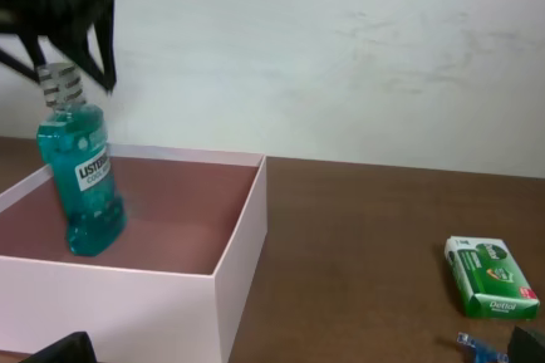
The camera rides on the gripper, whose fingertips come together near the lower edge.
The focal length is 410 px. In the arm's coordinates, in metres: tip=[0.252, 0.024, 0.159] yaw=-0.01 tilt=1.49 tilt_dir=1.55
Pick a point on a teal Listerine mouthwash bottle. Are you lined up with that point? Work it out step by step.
Teal Listerine mouthwash bottle: at (83, 182)
Spot straight below the gripper: below the picture
Error right in the picture ≈ -0.183 m
Error up in the picture ≈ 0.256 m
Picture right, in the arm's axes = (cos(yaw), sin(yaw)) = (cos(-0.01), sin(-0.01)) = (1.000, -0.010)
Picture up, in the arm's axes = (-sin(yaw), cos(yaw)) = (0.010, 1.000)
Move = error right × picture right + error up × picture up = -0.183 × (1.000, -0.010) + 0.256 × (0.010, 1.000) = (-0.180, 0.258) m
Goal = tip + move = (0.252, 0.024) + (-0.180, 0.258) = (0.072, 0.282) m
Distance to move = √((-0.180)² + 0.258²) = 0.315 m
Lined up (within 0.02 m)? 0.315 ≥ 0.02, so no
